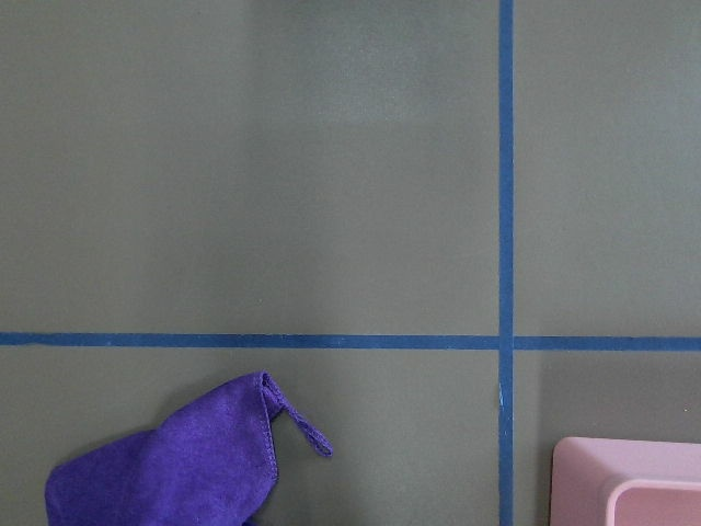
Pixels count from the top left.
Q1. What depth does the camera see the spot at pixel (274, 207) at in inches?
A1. Approx. 14.7in.

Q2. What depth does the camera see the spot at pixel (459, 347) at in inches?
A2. Approx. 14.4in.

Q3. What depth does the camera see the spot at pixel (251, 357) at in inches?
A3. Approx. 14.6in.

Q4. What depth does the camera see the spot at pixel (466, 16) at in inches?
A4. Approx. 14.6in.

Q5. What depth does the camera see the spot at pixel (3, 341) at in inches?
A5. Approx. 14.9in.

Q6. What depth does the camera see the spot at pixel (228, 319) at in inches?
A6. Approx. 14.7in.

